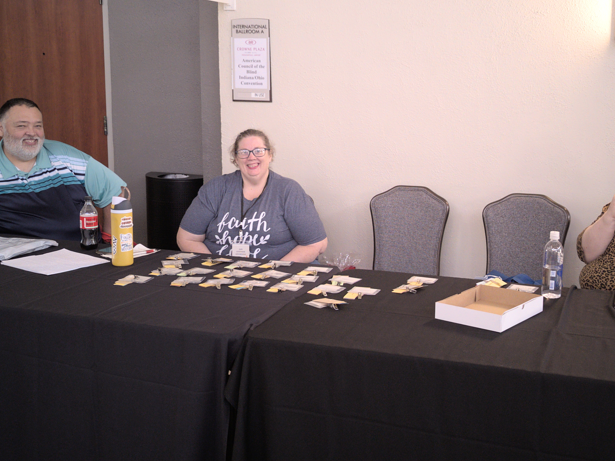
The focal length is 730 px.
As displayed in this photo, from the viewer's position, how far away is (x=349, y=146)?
4.25 metres

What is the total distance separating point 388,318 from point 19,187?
2.23m

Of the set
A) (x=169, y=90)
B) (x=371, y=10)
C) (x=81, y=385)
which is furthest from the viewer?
(x=169, y=90)

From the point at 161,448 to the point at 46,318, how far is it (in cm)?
55

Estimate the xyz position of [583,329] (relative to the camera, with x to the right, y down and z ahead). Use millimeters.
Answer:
(794, 285, 2117)

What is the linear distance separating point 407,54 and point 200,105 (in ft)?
5.13

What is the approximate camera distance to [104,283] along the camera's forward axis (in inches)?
104

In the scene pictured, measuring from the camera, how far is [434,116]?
405 centimetres

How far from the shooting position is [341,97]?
4210 mm

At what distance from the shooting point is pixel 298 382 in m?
2.04

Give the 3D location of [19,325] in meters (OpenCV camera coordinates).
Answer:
(-0.93, 0.30, 2.34)

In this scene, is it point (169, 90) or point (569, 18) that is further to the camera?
point (169, 90)

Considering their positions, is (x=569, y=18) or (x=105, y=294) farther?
(x=569, y=18)

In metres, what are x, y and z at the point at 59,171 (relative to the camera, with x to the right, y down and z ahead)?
(-1.28, -0.31, 3.75)

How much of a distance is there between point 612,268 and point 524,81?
4.32ft

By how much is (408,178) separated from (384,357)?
2.35 meters

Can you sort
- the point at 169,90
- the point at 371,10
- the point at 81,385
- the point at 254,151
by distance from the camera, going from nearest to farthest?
1. the point at 81,385
2. the point at 254,151
3. the point at 371,10
4. the point at 169,90

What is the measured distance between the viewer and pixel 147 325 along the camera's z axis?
2171mm

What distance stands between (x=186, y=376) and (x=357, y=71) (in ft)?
8.20

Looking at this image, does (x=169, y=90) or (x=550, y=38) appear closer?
(x=550, y=38)

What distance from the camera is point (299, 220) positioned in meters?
3.48

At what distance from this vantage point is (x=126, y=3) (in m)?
4.91

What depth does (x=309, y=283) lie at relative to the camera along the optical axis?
8.61ft
